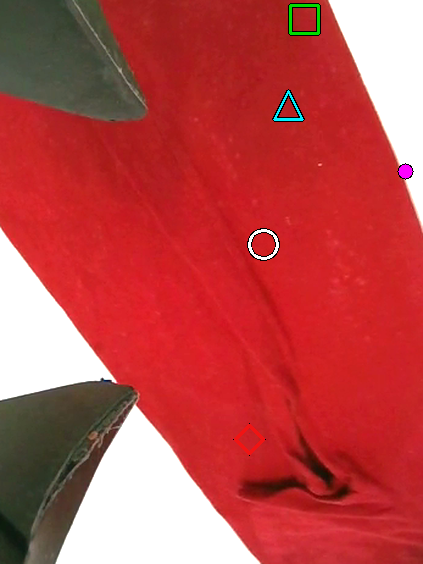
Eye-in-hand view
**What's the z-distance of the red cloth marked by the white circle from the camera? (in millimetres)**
Somewhere near 273 mm.

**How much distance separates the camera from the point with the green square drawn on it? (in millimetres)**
207 mm from the camera.

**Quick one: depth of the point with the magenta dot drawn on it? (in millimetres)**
240 mm or so.

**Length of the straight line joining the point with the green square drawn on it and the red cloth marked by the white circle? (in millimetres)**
Best guess: 115 mm.

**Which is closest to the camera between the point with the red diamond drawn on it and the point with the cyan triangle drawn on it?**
Going with the point with the cyan triangle drawn on it.

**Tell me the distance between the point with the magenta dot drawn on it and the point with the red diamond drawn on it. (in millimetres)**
Estimated: 229 mm.

